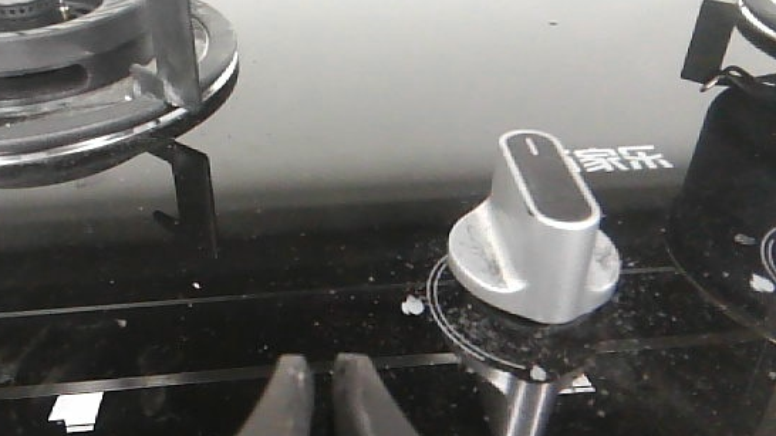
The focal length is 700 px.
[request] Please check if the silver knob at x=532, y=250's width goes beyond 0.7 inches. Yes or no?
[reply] Yes.
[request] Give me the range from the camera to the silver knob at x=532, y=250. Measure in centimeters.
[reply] ~16.5 centimeters.
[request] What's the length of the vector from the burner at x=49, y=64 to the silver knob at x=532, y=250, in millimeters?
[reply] ~199 millimeters.
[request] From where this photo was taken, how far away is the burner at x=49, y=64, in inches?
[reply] ~10.7 inches.
